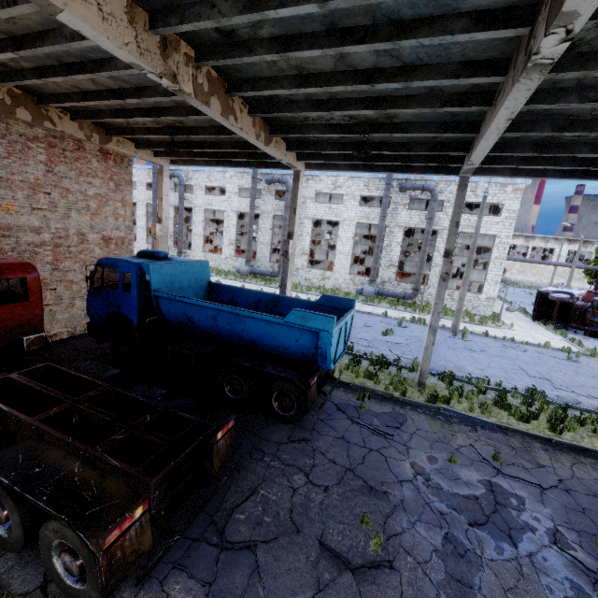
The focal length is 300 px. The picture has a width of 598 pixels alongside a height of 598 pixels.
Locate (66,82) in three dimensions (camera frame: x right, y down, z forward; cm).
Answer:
(-638, -595, 822)

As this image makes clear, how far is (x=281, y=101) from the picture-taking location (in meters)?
7.58

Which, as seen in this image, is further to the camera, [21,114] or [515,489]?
[21,114]

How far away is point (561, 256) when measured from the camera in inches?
2217

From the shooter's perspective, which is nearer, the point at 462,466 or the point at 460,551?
the point at 460,551

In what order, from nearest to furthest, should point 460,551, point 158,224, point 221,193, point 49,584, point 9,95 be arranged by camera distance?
point 49,584, point 460,551, point 9,95, point 158,224, point 221,193

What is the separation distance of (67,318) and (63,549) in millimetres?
10434

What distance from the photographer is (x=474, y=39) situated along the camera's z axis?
4.46 m

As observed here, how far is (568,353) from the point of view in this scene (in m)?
17.8

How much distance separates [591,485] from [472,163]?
8.71m

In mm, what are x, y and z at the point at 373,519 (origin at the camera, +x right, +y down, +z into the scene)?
(1394, 4146, 5609)

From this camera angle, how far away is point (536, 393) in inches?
436

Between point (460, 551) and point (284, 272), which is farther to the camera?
point (284, 272)

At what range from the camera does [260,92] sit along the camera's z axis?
22.3ft

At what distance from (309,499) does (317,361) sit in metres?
3.18

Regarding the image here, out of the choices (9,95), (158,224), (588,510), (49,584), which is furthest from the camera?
(158,224)

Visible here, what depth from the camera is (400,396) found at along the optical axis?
1016cm

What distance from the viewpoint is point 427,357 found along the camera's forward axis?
36.1 ft

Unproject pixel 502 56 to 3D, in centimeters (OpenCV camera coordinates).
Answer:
(346, -413, 509)

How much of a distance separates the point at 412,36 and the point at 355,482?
8.28 m

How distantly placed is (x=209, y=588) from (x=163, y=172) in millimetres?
15143

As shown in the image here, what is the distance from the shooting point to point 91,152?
464 inches

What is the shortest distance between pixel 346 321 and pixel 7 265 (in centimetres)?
847
